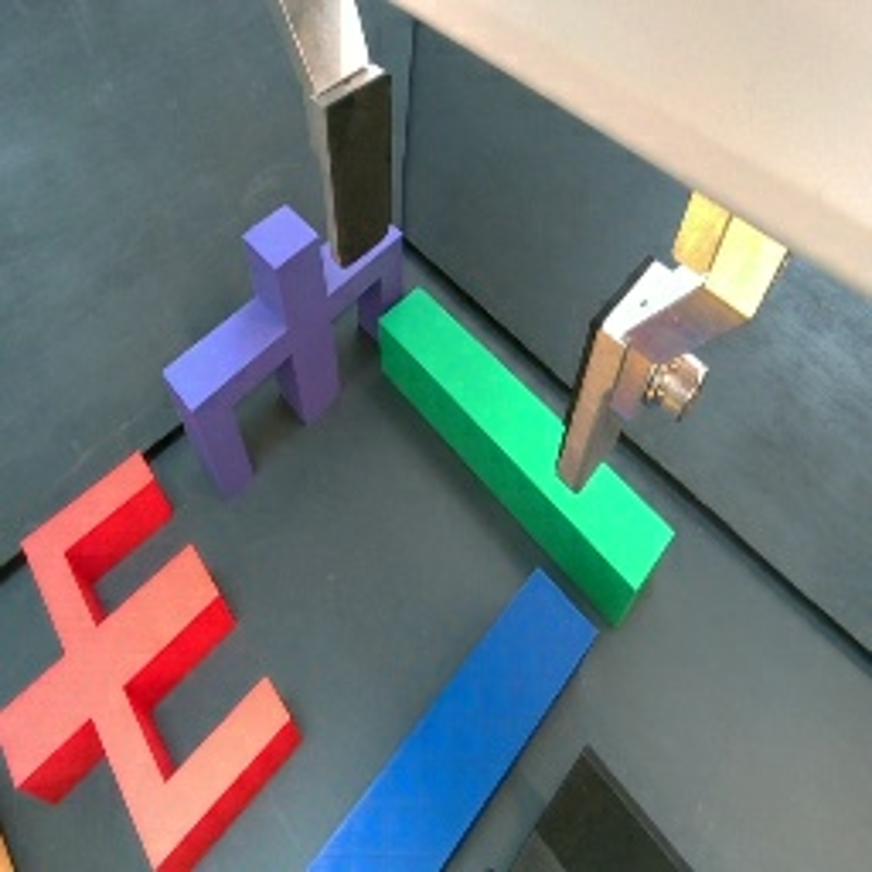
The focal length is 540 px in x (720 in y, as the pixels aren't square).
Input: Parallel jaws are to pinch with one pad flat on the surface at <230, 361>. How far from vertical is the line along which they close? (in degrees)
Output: 1
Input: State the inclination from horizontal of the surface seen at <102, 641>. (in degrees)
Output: 0
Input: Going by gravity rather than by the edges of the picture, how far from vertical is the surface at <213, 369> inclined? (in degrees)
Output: 89
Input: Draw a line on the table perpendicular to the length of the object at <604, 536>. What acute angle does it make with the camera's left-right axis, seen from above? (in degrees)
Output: 46
